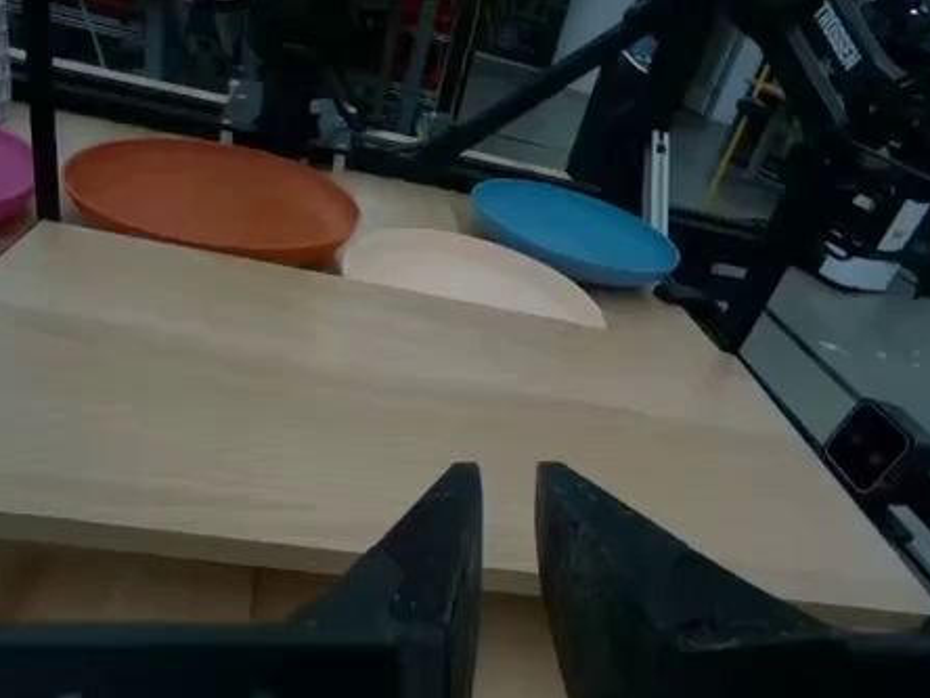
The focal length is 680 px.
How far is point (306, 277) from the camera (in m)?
0.365
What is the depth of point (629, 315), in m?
0.553
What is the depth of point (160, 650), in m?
0.034
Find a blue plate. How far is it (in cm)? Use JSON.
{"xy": [556, 225], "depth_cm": 66.0}
